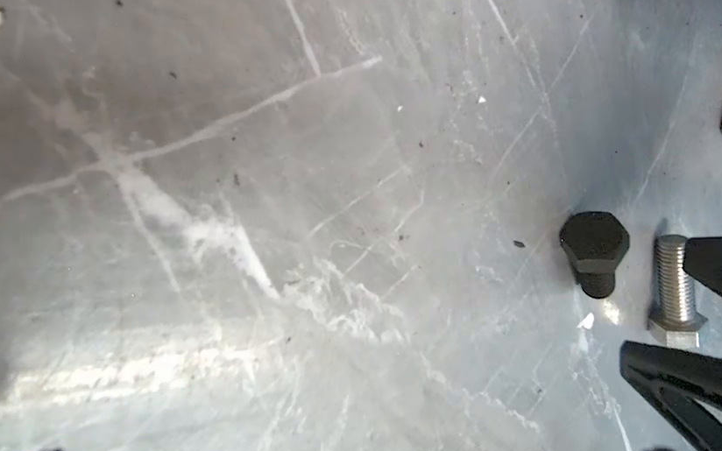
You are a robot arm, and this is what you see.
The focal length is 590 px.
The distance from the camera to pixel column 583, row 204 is 242 mm.
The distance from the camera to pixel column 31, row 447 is 120 mm.
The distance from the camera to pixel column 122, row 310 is 125 mm.
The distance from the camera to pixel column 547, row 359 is 250 mm.
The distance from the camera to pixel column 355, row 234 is 162 mm.
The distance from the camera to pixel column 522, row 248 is 219 mm.
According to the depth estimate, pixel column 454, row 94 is 175 mm from the camera.
